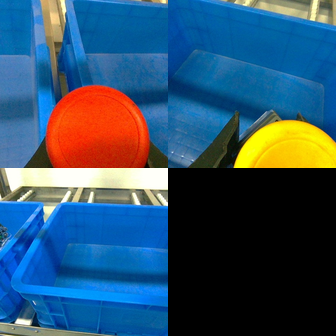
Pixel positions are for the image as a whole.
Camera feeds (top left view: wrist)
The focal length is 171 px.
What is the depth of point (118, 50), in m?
0.462
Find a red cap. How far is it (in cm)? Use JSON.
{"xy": [97, 130], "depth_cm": 6.5}
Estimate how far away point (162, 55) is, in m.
0.514
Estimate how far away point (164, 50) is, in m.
0.505
